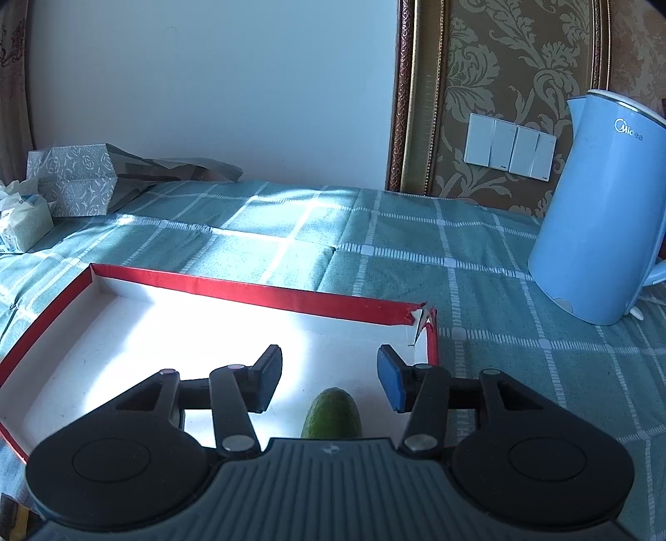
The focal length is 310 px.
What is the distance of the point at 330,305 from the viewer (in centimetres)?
22.3

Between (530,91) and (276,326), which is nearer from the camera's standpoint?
(276,326)

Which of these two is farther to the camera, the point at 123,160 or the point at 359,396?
the point at 123,160

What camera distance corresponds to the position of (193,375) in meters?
0.194

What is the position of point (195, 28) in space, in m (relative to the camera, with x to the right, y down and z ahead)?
(-0.292, -0.539, 0.464)

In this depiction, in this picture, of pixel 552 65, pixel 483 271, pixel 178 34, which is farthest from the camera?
pixel 178 34

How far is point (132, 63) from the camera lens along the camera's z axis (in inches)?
20.53

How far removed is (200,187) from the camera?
0.481 metres

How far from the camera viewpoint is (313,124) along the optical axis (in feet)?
1.822

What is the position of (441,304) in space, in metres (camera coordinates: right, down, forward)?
(0.100, 0.024, 0.268)

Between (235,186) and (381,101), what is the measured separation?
0.304m

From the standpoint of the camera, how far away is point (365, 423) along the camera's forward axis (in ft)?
0.565

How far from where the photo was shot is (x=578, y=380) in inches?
7.47

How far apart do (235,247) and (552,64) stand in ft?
1.944

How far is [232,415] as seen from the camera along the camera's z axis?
6.6cm

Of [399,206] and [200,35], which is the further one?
[200,35]

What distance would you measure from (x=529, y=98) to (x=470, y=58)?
0.123m

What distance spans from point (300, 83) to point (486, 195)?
0.408 meters

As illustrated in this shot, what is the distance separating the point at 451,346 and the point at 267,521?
220 mm

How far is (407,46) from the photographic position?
378 millimetres

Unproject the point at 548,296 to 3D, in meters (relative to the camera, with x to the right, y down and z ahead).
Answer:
(0.238, 0.021, 0.278)

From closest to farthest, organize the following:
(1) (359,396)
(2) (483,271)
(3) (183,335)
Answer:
(1) (359,396)
(3) (183,335)
(2) (483,271)

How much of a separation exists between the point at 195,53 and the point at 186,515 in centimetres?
75.0
